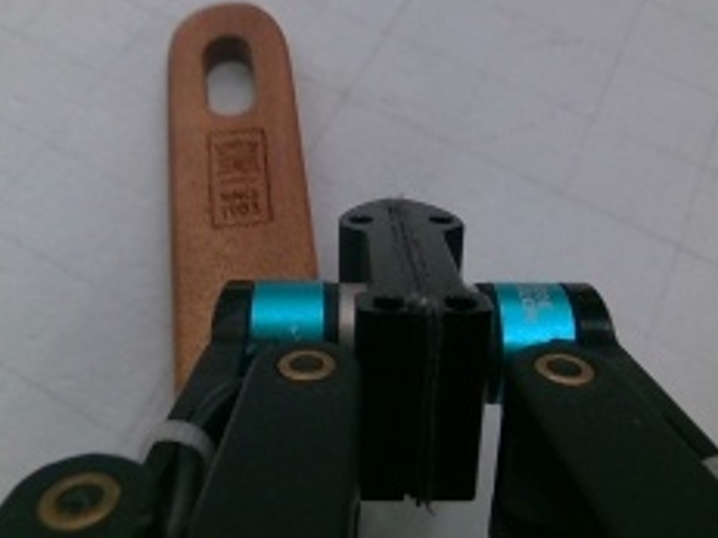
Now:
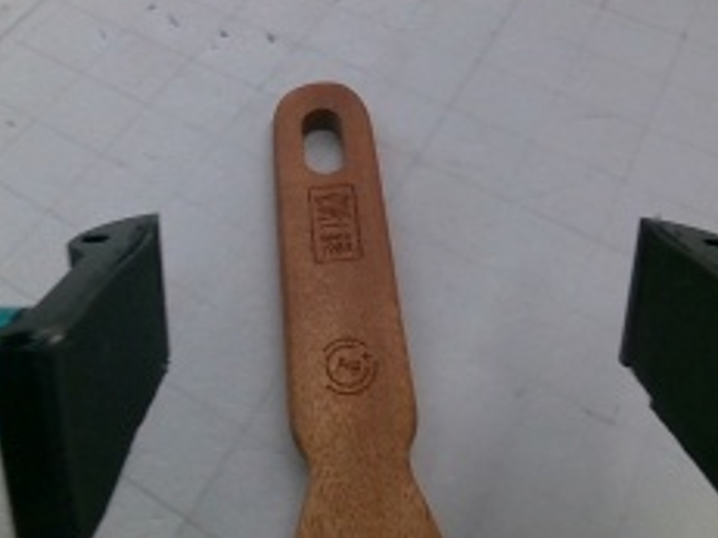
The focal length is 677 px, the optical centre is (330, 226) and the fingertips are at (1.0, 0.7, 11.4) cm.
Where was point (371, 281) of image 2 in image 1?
[282, 250]
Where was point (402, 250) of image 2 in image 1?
[326, 209]
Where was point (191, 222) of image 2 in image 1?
[67, 178]
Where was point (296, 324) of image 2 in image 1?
[188, 308]
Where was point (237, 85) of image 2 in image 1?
[129, 7]
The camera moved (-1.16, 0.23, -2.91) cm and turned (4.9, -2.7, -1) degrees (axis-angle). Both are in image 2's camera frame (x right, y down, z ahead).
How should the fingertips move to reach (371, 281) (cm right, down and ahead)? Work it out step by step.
Match in image 1: (282, 250)
Lens distortion: small
With the camera's turn undone = (282, 250) rotated by (-4.9, 2.7, 1) degrees = (313, 308)
Shift in x = 313 - 371 = -58 px
Pixels from centre = 313 - 330 = -17 px
Depth = (focal length × move right - pixels from centre × move ahead) / shift = (677 × (-1.16) - (-17) × (-2.91)) / (-58) = (-785.32 - 49.47) / (-58) = -834.79 / (-58) = 14.4 cm
Right of the camera = (x - centre x) × depth / focal length = (371 - 330) × 14.4 / 677 = 0.9 cm
Down from the camera = (y - centre y) × depth / focal length = (281 - 226) × 14.4 / 677 = 1.2 cm
From the fingertips = (right, down, depth) - fingertips = (0.9, 1.2, 14.4) - (1.0, 0.7, 11.4) = (-0.1, 0.5, 3.0) cm
Between the fingers? no
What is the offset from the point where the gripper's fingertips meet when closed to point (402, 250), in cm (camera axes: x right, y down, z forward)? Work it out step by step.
Match in image 1: (326, 209)
Lens distortion: small
With the camera's turn undone = (326, 209) rotated by (-4.9, 2.7, 1) degrees = (358, 267)
Shift in x = 358 - 402 = -44 px
Pixels from centre = 358 - 330 = 28 px
Depth = (focal length × move right - pixels from centre × move ahead) / shift = (677 × (-1.16) - 28 × (-2.91)) / (-44) = (-785.32 - (-81.48)) / (-44) = -703.84 / (-44) = 16.0 cm
Right of the camera = (x - centre x) × depth / focal length = (402 - 330) × 16.0 / 677 = 1.7 cm
Down from the camera = (y - centre y) × depth / focal length = (250 - 226) × 16.0 / 677 = 0.6 cm
From the fingertips = (right, down, depth) - fingertips = (1.7, 0.6, 16.0) - (1.0, 0.7, 11.4) = (0.7, -0.1, 4.6) cm
Between the fingers? no
